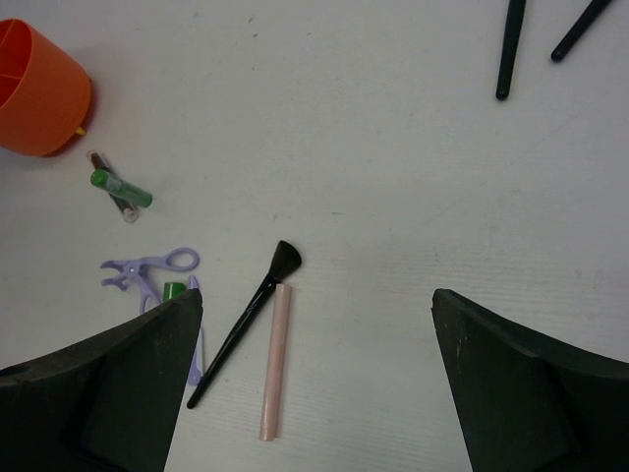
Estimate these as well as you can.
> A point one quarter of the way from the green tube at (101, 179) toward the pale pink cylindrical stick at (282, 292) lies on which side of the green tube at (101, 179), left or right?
right
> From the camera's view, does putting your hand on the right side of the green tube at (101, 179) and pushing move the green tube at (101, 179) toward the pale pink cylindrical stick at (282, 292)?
no
